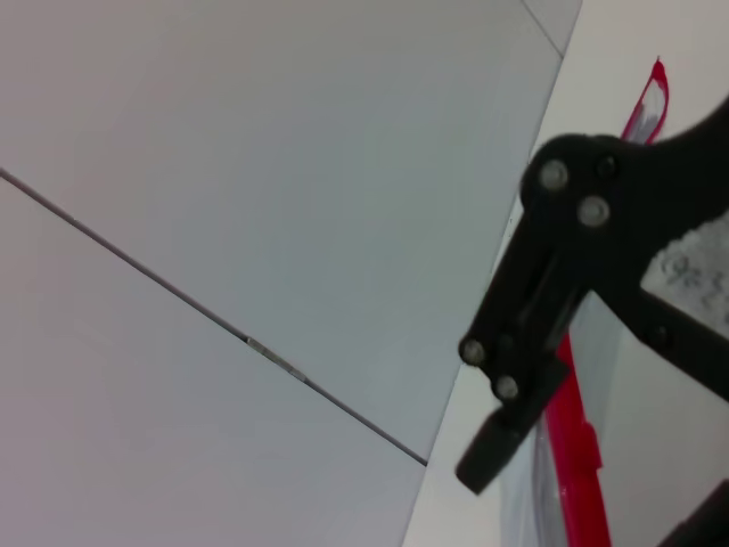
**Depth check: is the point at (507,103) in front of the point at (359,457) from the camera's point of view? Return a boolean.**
false

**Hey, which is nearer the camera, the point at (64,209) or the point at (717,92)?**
point at (64,209)

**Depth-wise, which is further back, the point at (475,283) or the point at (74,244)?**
point at (475,283)

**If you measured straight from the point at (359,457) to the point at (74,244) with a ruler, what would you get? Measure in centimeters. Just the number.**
21.8

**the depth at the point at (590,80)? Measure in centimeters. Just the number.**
62.0

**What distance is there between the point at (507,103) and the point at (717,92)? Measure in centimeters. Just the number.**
16.1

